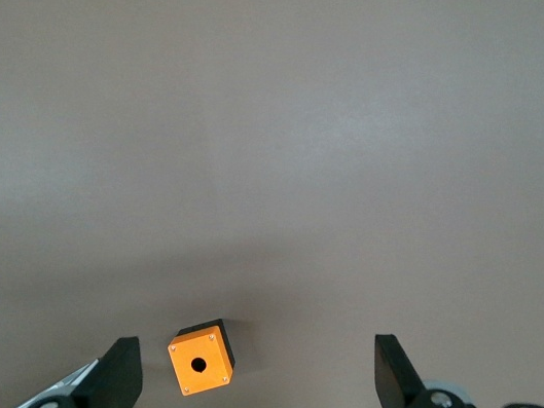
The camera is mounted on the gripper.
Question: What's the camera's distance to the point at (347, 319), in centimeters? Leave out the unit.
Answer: 62.5

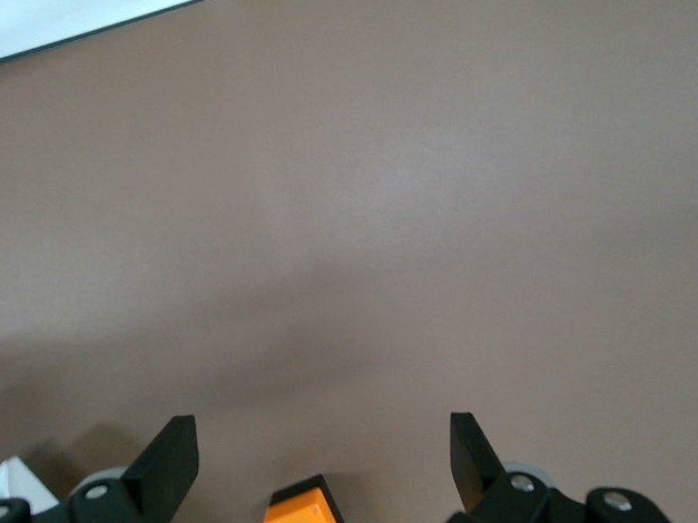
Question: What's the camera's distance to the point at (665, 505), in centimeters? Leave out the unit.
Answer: 54.2

